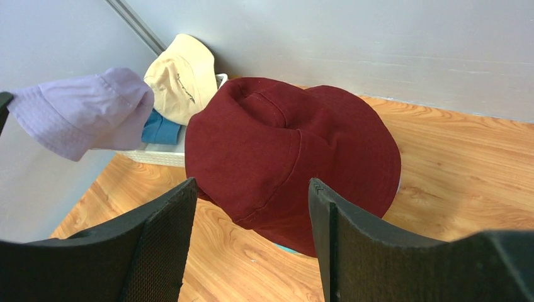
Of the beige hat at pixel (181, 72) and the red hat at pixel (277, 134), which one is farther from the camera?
The beige hat is the more distant one.
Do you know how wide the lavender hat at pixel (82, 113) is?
My estimate is 4.5 inches.
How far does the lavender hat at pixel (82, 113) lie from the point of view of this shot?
It's 16.3 inches away.
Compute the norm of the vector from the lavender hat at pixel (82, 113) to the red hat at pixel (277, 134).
About 13.9 inches, straight-line.
